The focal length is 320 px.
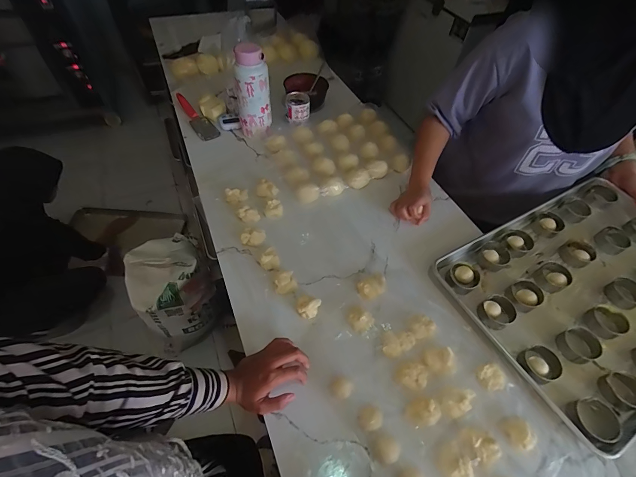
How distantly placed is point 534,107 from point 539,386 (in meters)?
0.54

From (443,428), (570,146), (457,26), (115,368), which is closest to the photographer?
(115,368)

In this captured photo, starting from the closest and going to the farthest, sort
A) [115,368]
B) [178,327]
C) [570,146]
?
[115,368] → [570,146] → [178,327]

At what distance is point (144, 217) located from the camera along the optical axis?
1.74m

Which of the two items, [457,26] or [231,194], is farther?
[457,26]

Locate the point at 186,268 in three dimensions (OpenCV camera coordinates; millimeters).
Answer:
(-433, 99, 1060)

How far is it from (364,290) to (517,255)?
0.38 m

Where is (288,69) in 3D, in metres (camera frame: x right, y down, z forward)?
(-0.118, -0.670, 1.271)

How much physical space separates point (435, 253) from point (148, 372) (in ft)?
1.92

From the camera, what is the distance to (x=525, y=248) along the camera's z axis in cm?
71.0

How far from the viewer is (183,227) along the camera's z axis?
5.865 feet

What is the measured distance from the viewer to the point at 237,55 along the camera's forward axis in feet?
2.54

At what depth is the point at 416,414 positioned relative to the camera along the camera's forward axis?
510 mm

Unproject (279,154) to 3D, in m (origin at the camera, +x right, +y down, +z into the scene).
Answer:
(-0.103, -0.224, 0.854)

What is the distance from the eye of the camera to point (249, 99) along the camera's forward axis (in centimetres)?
83.8

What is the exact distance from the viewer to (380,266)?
0.70 m

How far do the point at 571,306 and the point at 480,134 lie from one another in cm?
44.4

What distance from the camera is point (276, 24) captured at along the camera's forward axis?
1.29 metres

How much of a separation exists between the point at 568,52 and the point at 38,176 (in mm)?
1883

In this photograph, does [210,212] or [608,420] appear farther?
[210,212]

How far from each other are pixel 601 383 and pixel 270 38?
4.632 feet

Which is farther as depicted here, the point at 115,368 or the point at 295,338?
the point at 295,338

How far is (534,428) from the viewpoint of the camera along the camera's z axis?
0.51 m
